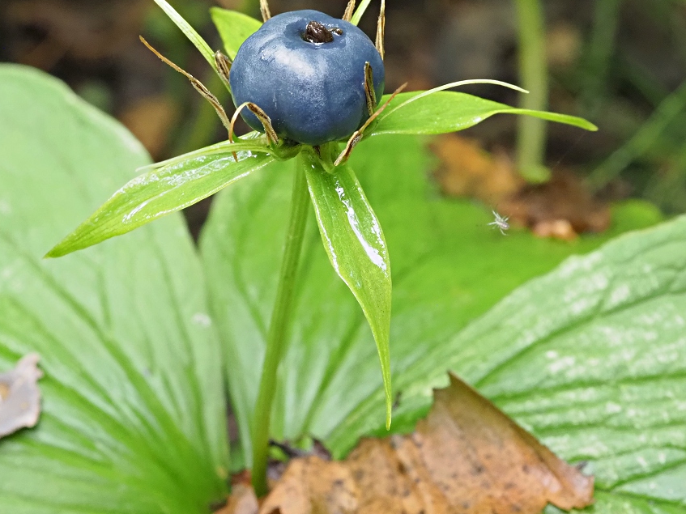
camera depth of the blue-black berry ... 9.0 cm.
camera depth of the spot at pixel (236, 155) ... 9.4 cm.
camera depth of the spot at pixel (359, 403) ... 13.0 cm.
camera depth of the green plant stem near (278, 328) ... 10.5 cm.
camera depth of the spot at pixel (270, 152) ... 9.4 cm.
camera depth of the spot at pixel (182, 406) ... 13.3 cm.
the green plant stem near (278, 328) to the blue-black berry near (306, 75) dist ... 2.6 cm.
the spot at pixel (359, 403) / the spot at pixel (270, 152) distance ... 4.6 cm.
